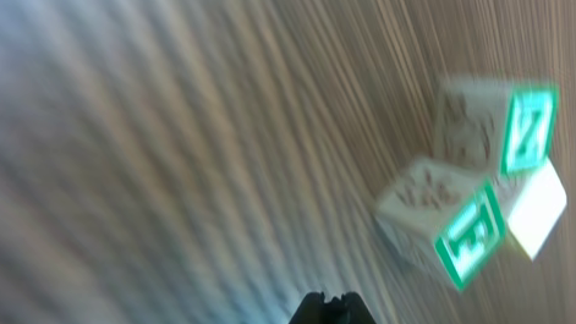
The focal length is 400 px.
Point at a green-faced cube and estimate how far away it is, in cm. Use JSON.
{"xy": [438, 213], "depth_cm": 12.7}
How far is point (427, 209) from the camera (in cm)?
13.0
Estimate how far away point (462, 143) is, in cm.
14.1
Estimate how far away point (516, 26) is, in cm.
16.6
